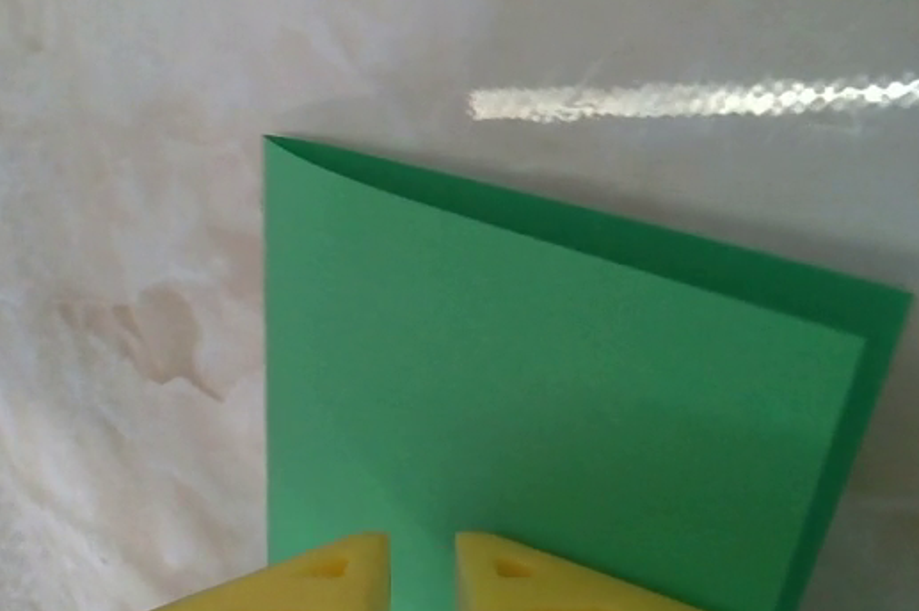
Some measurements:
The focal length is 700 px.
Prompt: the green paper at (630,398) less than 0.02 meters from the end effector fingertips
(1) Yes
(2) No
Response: 2

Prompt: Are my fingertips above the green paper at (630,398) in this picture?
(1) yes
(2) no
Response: 2

